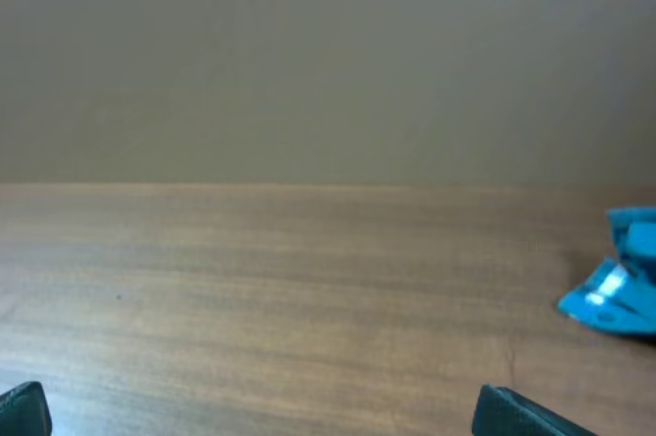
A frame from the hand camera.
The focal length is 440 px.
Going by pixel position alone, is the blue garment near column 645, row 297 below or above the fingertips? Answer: above
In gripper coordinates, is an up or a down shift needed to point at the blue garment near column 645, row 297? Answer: down
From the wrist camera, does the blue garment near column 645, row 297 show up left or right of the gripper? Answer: right
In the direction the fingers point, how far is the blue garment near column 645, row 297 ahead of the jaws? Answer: 8.5 in
